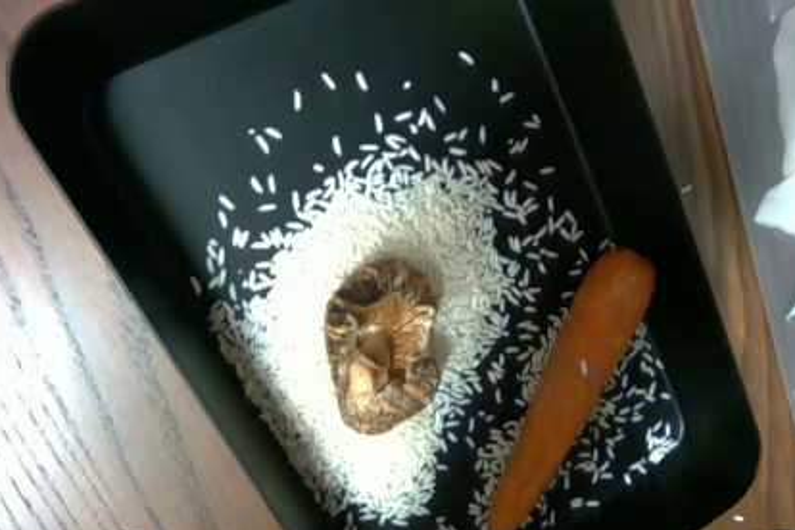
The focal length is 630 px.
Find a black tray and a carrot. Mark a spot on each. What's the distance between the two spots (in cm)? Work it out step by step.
Black tray: at (552, 45), depth ~ 24.6 cm
Carrot: at (619, 285), depth ~ 25.1 cm
Difference in the image plane ~ 9.9 cm
Depth difference = 25.1 - 24.6 = 0.5 cm
Total distance = sqrt(difference in the image plane**2 + depth difference**2) = sqrt(9.9**2 + 0.5**2) = 9.9 cm
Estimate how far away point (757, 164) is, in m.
0.280
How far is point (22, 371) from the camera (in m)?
0.216
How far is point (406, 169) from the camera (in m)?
0.241
